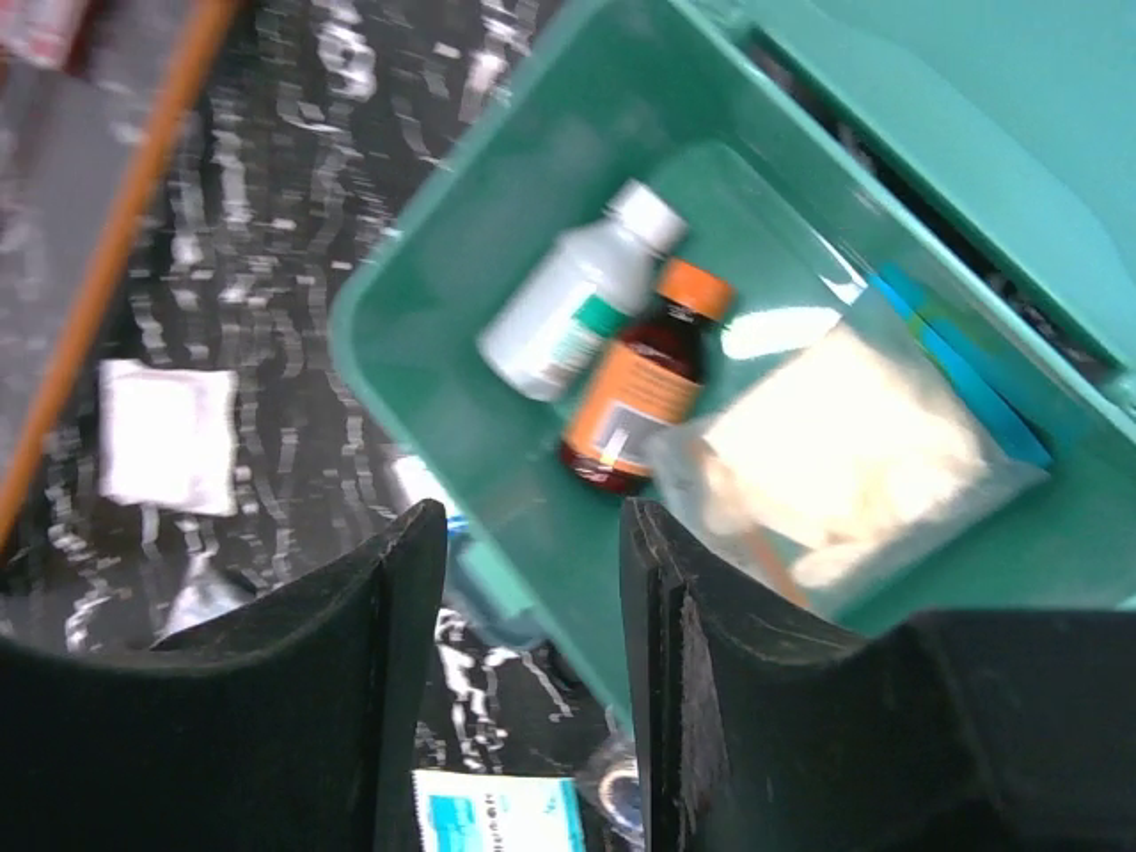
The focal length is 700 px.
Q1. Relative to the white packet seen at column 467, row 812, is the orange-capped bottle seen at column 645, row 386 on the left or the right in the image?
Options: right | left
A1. right

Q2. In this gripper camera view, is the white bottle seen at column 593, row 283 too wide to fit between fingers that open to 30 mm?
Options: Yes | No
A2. Yes

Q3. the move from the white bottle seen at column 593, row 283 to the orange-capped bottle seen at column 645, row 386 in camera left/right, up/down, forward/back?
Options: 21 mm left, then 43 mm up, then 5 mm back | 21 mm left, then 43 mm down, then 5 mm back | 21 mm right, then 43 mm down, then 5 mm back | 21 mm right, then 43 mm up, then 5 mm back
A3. 21 mm right, then 43 mm down, then 5 mm back

